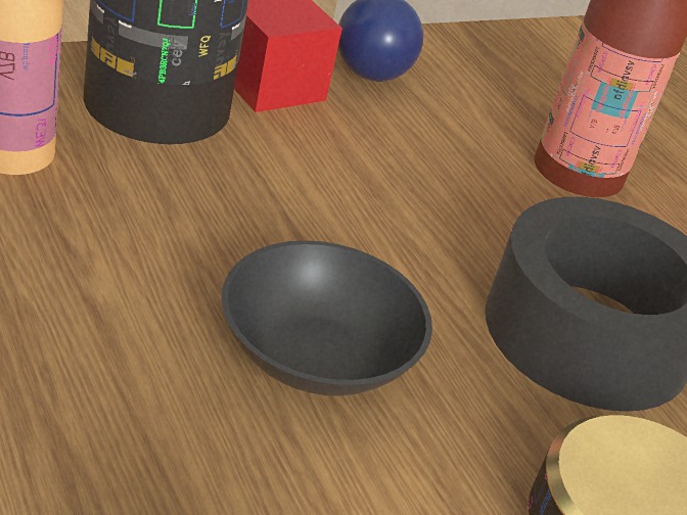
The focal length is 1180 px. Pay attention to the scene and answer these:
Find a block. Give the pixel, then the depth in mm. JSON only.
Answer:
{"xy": [286, 54], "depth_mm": 706}

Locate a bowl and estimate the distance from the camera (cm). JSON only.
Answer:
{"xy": [325, 317], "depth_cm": 58.0}

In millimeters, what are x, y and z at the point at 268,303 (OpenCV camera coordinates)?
(-36, 23, 572)

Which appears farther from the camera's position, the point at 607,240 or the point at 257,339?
the point at 607,240

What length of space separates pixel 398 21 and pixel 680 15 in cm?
17.5

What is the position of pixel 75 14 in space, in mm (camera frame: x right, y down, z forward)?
(-581, -526, 2546)

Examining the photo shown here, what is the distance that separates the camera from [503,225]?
680mm

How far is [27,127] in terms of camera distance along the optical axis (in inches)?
24.03

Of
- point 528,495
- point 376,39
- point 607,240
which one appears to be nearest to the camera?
point 528,495

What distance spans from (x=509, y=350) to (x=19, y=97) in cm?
27.8

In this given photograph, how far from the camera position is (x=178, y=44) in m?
0.637

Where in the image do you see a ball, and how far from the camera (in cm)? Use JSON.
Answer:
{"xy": [380, 38], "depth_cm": 74.1}

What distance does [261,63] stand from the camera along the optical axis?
70.3 cm

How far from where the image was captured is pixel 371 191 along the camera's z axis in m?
0.680

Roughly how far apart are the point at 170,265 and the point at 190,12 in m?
0.138

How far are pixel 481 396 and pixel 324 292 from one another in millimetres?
92

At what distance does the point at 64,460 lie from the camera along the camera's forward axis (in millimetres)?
485

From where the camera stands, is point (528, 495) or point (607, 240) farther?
point (607, 240)

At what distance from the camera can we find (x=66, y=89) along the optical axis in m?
0.701

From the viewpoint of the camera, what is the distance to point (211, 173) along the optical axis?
0.663 m
